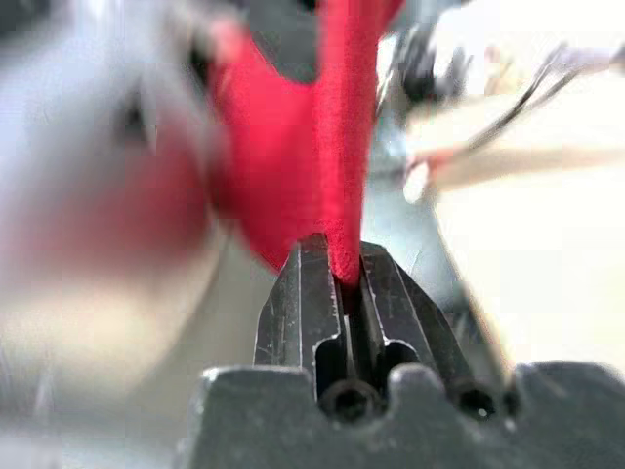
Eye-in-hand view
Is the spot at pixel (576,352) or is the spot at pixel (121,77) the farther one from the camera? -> The spot at pixel (576,352).
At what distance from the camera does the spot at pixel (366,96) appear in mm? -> 69 millimeters.
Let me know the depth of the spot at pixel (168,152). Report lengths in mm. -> 169 millimeters.
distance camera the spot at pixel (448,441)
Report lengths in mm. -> 41 millimeters.
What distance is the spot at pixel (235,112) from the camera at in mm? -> 158 millimeters.
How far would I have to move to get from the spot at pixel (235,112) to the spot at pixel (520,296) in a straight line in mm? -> 235 millimeters.
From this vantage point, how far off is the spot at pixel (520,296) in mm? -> 274 millimeters.
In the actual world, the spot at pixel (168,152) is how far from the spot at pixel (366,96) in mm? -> 123 millimeters.
